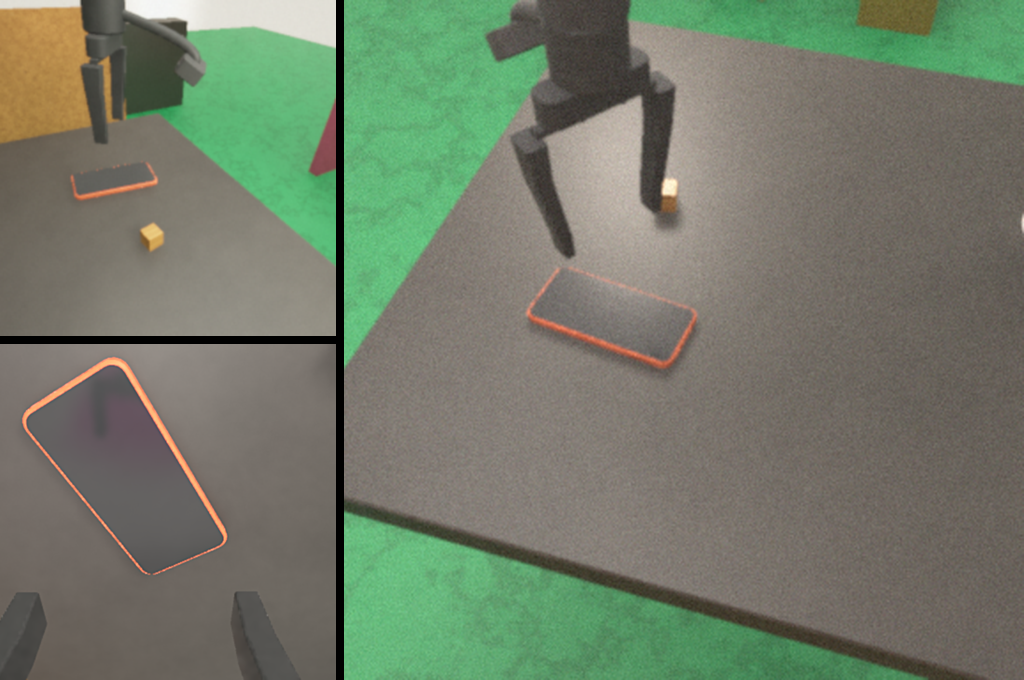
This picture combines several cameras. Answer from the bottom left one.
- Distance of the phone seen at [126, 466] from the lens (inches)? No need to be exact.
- 9 in
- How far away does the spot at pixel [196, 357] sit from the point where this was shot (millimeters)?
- 194 mm
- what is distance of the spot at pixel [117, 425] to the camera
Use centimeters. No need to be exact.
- 21 cm
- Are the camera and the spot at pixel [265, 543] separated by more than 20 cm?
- yes
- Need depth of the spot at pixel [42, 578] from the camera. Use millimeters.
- 282 mm
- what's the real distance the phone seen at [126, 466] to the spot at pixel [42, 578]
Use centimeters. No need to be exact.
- 12 cm
